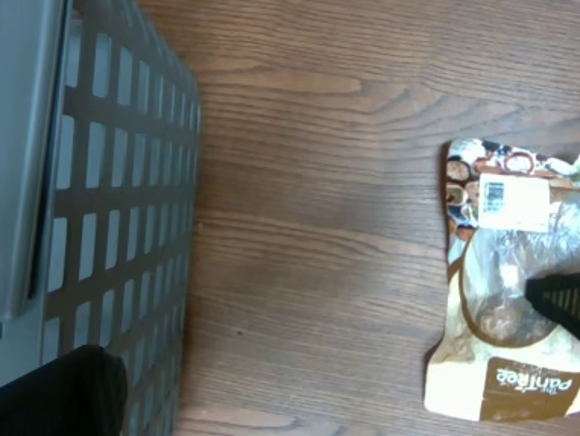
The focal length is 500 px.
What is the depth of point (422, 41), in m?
0.406
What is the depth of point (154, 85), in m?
0.269
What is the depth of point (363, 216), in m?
0.412
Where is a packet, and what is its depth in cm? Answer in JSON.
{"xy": [544, 213], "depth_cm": 38.4}
